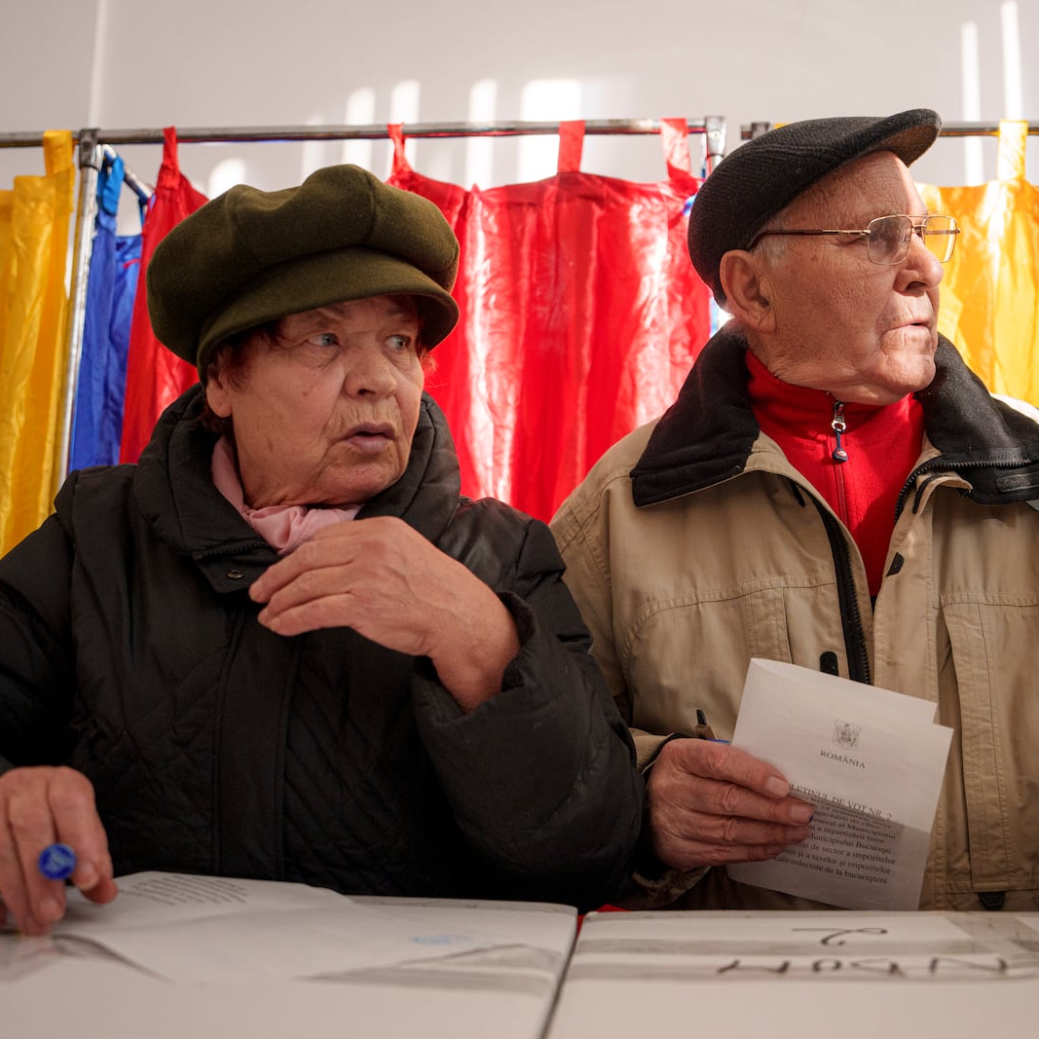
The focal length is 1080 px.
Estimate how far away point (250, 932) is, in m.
0.76
